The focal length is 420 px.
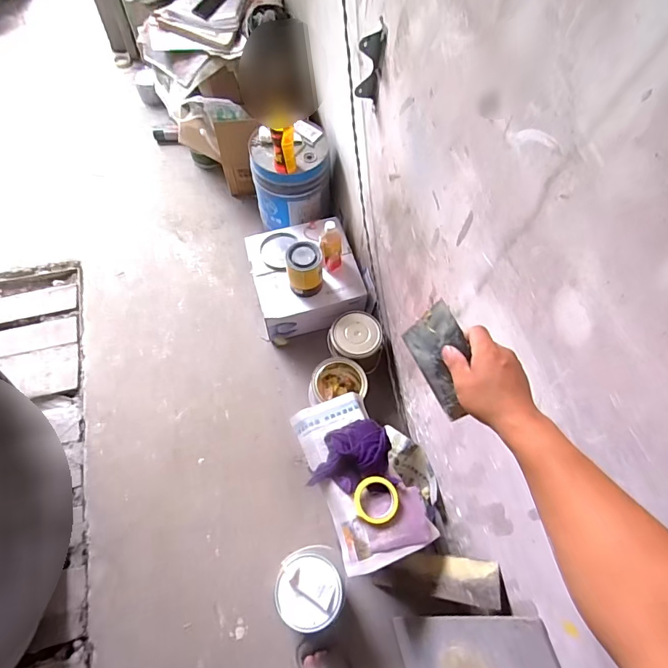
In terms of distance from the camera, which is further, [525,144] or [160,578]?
[160,578]

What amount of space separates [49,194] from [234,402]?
48.77 inches

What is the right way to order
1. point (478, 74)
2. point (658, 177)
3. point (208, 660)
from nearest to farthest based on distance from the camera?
point (658, 177)
point (478, 74)
point (208, 660)

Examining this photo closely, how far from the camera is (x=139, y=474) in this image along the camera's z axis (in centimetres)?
116.8

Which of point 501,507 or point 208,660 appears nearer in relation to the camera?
point 501,507

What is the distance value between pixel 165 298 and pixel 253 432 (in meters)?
0.584

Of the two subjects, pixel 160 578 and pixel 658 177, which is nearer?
pixel 658 177

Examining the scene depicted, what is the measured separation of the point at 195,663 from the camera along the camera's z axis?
3.231 ft

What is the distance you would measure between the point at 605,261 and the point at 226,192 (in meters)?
1.529

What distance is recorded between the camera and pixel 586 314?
0.484 m

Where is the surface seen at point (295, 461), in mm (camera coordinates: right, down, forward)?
(-114, 375, 1224)

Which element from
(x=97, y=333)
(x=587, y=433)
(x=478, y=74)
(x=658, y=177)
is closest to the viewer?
(x=658, y=177)

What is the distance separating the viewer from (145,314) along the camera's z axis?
56.09 inches

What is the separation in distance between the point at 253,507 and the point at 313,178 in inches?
39.43

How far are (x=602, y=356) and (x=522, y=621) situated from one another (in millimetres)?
581

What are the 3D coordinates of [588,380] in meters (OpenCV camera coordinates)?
(0.308, 0.056, 0.502)

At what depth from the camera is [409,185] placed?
88.8 centimetres

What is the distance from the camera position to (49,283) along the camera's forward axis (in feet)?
4.864

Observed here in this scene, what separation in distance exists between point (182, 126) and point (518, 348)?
141.0 centimetres

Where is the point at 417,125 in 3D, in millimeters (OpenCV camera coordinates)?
(160, -402, 800)

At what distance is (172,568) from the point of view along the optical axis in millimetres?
1066

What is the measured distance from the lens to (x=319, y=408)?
3.406 ft

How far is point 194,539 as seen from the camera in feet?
3.626
